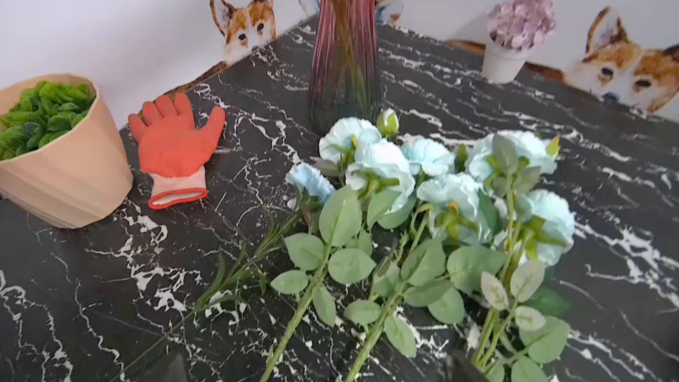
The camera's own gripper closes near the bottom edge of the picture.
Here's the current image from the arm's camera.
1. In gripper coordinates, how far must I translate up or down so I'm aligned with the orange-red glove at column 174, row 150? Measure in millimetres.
Down 71 millimetres
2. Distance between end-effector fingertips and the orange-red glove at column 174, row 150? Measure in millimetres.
389 millimetres
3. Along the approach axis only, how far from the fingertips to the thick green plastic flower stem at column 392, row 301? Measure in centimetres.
14.4 centimetres
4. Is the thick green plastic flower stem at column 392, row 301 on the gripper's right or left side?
Right
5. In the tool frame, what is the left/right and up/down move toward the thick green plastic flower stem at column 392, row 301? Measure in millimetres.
Right 65 millimetres / down 121 millimetres
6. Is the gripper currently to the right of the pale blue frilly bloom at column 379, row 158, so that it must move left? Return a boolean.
False
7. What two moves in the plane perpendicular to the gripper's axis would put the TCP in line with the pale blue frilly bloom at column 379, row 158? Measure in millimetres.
Right 64 millimetres / down 43 millimetres
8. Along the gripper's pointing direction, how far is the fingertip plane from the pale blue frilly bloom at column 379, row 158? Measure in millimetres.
244 millimetres
